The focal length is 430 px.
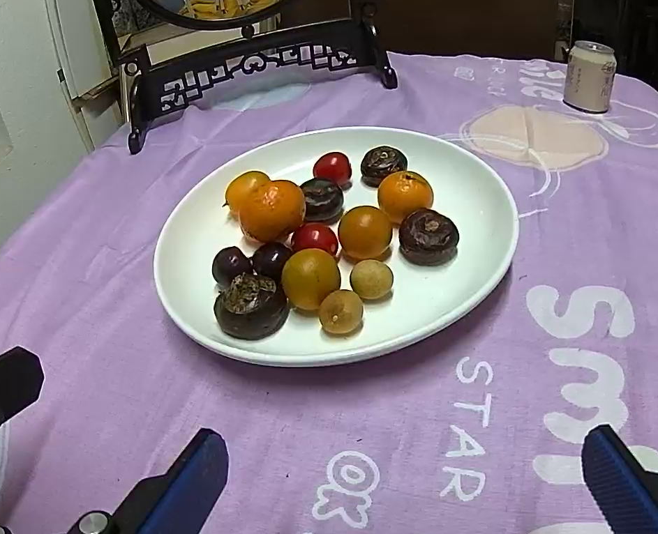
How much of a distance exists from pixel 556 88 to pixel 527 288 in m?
0.433

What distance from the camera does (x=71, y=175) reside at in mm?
548

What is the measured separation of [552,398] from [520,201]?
0.186m

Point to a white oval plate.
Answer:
[470,287]

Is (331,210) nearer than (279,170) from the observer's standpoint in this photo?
Yes

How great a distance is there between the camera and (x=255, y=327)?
0.249 meters

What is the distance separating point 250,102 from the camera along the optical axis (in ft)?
2.013

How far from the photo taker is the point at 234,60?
1.921 feet

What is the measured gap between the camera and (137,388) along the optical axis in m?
0.253

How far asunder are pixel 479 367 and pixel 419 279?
7.4cm

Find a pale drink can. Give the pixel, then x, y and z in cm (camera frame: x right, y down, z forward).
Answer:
[589, 77], at (31.4, -25.3, 43.4)

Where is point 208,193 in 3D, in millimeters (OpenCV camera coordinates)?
(-104, -64, 357)

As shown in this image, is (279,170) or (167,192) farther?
(167,192)

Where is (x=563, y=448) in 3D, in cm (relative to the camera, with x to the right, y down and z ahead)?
(11.6, 9.1, 17.8)

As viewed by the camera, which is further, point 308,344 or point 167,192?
point 167,192

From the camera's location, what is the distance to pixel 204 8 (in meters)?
0.513

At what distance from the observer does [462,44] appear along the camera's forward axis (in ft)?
3.580

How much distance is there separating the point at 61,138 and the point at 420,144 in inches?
56.50

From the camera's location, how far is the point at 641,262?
0.255 metres
